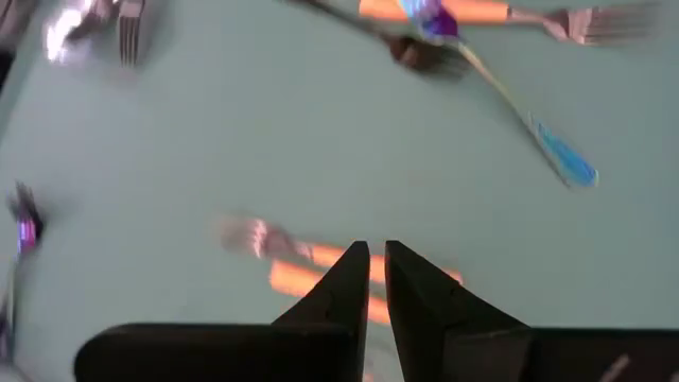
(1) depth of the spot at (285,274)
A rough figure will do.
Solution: roughly 271 mm
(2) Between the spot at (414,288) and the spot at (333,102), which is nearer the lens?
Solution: the spot at (414,288)
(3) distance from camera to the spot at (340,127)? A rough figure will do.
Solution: roughly 283 mm
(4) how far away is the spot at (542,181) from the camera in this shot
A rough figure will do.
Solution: roughly 242 mm
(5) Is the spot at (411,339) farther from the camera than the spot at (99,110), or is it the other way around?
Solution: the spot at (99,110)
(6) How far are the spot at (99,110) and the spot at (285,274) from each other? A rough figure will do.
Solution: roughly 266 mm
